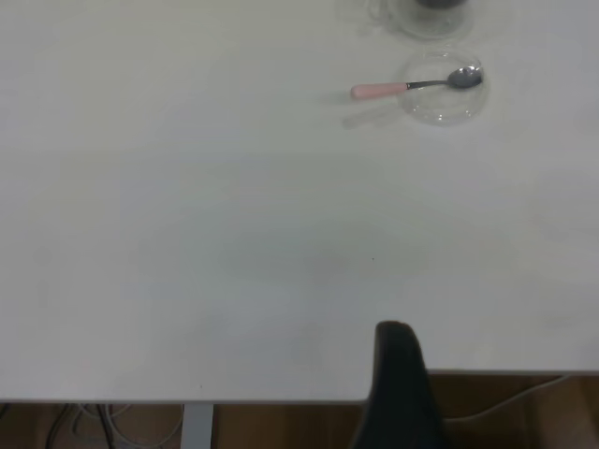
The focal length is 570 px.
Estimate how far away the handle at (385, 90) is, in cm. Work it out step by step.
True span ~ 5.4 cm
Endpoints: (351, 92), (406, 89)
Span in the image = sqrt((406 - 351)**2 + (92 - 89)**2) = 55 px
Distance = focal length * true span / span in the image = 570 * 5.4 / 55 = 56.0 cm
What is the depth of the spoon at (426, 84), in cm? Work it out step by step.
True span ~ 13.0 cm
Endpoints: (352, 97), (482, 75)
Span in the image = sqrt((482 - 352)**2 + (97 - 75)**2) = 132 px
Distance = focal length * true span / span in the image = 570 * 13.0 / 132 = 56.1 cm
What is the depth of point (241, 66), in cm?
58.4
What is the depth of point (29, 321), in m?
0.474
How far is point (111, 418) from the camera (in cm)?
116.3
